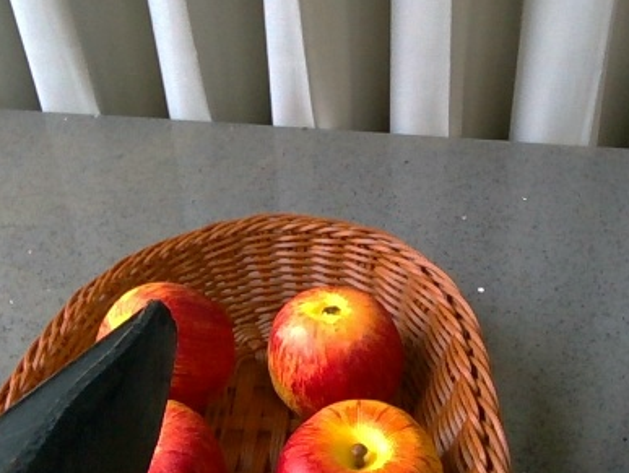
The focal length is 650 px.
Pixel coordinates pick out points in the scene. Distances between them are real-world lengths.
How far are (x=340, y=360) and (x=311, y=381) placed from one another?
1.8 cm

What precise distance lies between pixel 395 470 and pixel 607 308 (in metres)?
0.262

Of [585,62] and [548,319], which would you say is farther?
[585,62]

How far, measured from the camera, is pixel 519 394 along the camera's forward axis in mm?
396

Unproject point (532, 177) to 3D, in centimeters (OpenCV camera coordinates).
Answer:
(20.6, -5.5, 59.5)

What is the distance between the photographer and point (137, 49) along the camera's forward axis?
2.371 feet

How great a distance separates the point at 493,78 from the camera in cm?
64.5

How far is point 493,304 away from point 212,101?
1.271 feet

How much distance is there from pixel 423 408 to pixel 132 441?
28.0 cm

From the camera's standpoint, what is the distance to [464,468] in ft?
0.940

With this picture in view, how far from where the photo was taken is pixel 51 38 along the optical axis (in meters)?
0.682

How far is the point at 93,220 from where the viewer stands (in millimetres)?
574

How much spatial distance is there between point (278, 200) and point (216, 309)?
24.1 cm

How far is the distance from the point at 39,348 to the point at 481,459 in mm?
226

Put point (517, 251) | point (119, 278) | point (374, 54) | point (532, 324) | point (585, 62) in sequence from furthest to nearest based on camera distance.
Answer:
point (374, 54)
point (585, 62)
point (517, 251)
point (532, 324)
point (119, 278)

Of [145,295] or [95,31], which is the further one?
[95,31]

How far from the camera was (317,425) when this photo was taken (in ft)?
0.931

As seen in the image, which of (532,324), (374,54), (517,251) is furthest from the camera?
(374,54)

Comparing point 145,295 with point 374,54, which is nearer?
point 145,295

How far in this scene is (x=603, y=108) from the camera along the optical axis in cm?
61.7

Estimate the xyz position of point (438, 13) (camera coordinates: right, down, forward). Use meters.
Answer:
(0.113, -0.204, 0.576)

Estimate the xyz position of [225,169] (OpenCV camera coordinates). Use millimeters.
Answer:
(-85, -65, 632)

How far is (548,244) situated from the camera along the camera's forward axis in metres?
0.513
